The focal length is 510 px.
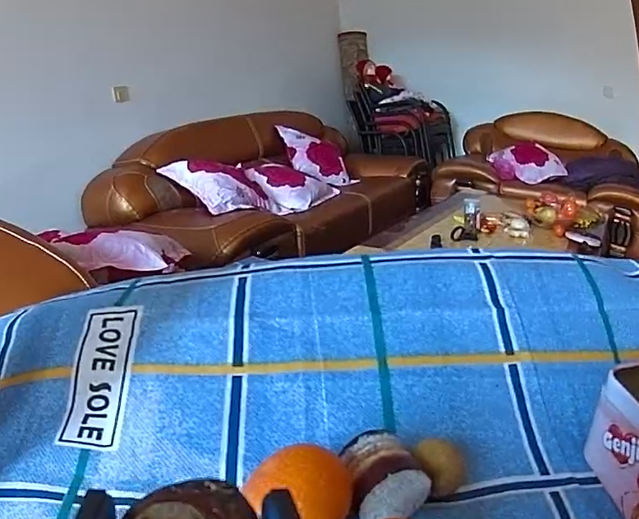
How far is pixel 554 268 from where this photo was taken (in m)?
0.318

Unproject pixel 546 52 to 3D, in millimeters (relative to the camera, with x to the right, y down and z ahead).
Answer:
(1911, -1738, 3552)

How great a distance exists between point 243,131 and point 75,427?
2810mm

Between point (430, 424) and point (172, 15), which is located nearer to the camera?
point (430, 424)

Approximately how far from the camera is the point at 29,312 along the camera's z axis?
300 mm

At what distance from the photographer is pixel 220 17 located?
3042 millimetres

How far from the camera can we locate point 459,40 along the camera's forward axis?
387.7 centimetres

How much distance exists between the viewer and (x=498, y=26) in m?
3.677

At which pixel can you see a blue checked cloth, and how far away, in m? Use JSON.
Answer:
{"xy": [448, 342], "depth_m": 0.279}

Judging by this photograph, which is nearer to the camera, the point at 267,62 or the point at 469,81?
the point at 267,62

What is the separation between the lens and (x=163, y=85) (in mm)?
2691

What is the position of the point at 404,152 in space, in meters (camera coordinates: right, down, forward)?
(0.680, -0.839, 3.822)

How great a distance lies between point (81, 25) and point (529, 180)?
274.0 cm

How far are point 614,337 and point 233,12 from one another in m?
3.427

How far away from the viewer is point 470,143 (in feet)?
12.194

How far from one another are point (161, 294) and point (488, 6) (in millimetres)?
4309

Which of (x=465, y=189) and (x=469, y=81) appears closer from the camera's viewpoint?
(x=465, y=189)

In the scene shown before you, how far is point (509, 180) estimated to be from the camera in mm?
3132
